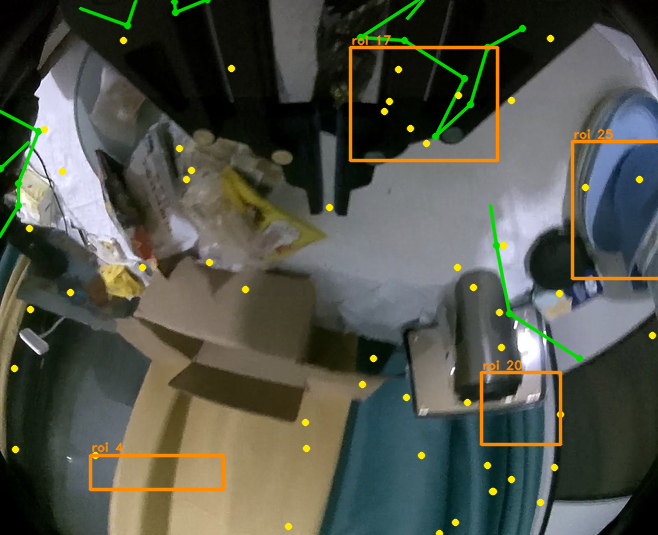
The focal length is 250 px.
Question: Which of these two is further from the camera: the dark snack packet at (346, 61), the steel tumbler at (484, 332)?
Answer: the steel tumbler

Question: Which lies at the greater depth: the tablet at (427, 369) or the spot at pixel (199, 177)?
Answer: the tablet at (427, 369)

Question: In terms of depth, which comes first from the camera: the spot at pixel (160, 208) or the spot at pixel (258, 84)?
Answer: the spot at pixel (258, 84)

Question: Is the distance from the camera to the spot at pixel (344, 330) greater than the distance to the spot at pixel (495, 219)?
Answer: yes

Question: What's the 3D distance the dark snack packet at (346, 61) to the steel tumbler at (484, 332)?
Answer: 28.5 cm

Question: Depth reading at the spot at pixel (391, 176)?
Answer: 21.3 cm

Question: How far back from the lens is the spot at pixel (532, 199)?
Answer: 19.0 cm

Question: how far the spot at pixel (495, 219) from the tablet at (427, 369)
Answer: 27.3 cm

